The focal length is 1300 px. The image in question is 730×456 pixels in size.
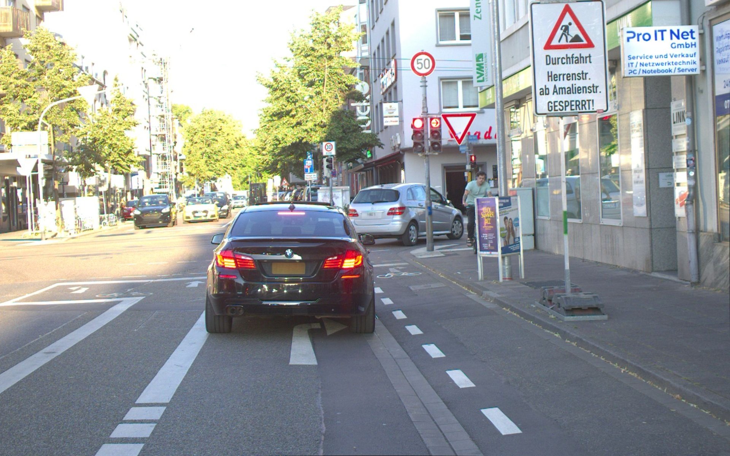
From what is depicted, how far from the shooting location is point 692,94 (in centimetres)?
1708

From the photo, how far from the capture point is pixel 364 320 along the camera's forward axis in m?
14.2

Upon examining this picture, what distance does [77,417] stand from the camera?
9.25 m

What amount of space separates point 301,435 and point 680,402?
262 cm

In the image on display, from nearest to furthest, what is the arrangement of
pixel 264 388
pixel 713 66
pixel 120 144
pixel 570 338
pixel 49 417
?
pixel 49 417
pixel 264 388
pixel 570 338
pixel 713 66
pixel 120 144

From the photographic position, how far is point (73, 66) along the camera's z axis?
57.3m

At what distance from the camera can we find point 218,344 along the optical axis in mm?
13853

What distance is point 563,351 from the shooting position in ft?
39.2

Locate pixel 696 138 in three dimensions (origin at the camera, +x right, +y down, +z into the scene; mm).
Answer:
(4353, -1101, 16982)

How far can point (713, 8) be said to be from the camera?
16194 millimetres

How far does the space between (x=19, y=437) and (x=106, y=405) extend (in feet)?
4.27

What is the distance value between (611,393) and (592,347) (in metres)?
2.20

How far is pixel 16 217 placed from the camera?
6655cm

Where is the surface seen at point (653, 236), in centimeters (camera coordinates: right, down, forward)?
(428, 20, 1918)

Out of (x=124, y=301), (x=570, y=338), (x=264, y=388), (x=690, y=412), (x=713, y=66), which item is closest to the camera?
(x=690, y=412)

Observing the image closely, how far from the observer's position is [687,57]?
16090mm

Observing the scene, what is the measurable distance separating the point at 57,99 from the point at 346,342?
153ft

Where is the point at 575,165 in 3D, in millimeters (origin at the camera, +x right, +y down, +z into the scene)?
(4008, -1080, 24549)

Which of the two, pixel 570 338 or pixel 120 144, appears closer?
pixel 570 338

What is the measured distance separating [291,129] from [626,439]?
55812 millimetres

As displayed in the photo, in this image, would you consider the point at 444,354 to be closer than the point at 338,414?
No

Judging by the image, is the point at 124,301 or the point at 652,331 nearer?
the point at 652,331

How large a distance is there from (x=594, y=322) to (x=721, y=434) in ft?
18.6
